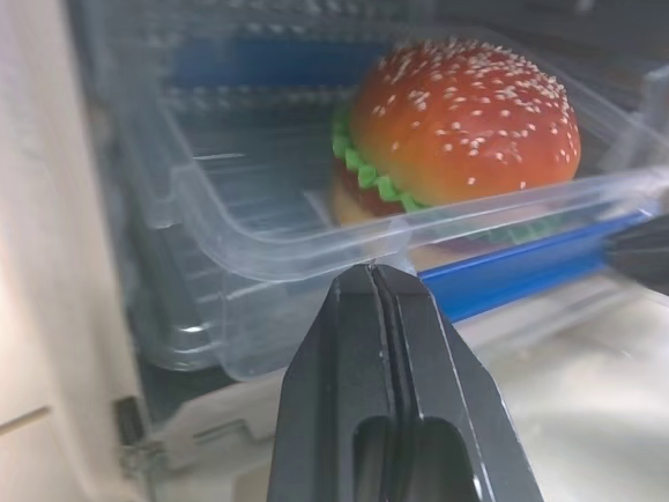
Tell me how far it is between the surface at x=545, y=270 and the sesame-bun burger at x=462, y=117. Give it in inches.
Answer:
Approximately 2.4 inches.
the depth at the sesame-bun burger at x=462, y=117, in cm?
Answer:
Approximately 16.1 centimetres.
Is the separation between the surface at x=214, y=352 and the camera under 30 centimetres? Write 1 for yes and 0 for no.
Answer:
1
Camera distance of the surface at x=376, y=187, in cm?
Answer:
Approximately 17.9 centimetres.
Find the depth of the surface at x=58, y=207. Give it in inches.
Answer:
Approximately 3.6 inches.
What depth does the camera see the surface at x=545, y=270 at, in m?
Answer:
Approximately 0.156 metres.
